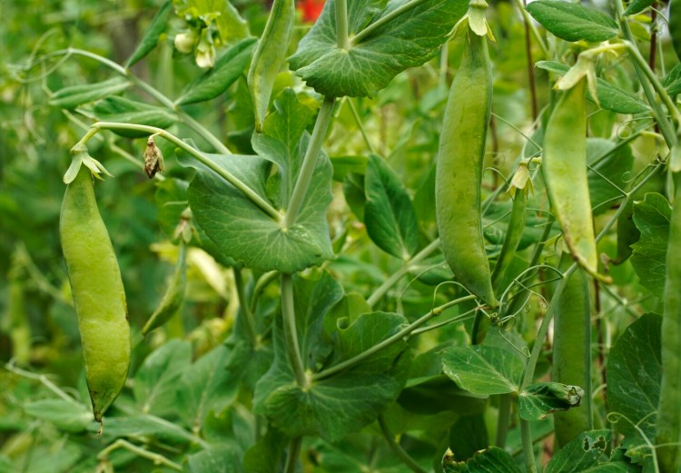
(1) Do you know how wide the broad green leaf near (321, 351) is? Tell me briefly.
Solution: Approximately 4.6 cm.
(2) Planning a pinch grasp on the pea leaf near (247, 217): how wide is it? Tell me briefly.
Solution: 4.5 cm or so.
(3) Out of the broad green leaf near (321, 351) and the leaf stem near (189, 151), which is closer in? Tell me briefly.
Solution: The leaf stem, by the look of it.
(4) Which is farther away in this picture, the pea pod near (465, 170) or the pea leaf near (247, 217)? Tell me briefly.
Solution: The pea leaf is more distant.
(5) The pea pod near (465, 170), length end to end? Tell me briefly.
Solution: Around 7.0 cm long.
